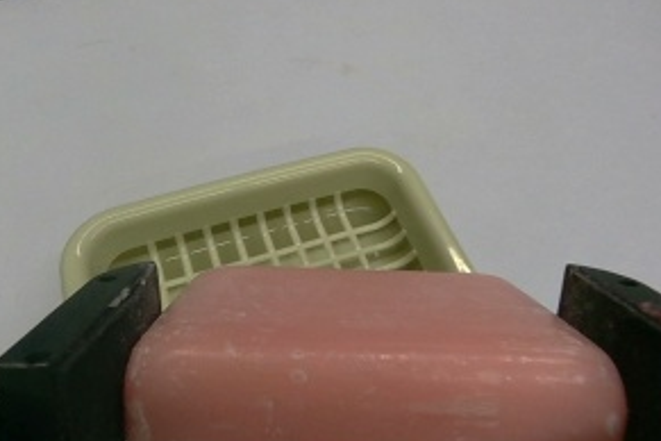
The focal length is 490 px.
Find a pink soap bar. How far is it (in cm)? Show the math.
Pixel: (330, 385)
Edge pixels: (128, 379), (621, 391)
Span in the image = √((621 - 128)² + (391 - 379)²) = 493 px
True span ≈ 7.1 cm
Depth = focal length · true span / span in the image = 490 · 7.1 / 493 = 7.1 cm
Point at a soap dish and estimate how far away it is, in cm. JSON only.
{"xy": [337, 210], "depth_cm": 18.0}
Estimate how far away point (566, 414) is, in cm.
6.8
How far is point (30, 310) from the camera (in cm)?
17.6
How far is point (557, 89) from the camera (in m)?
0.246
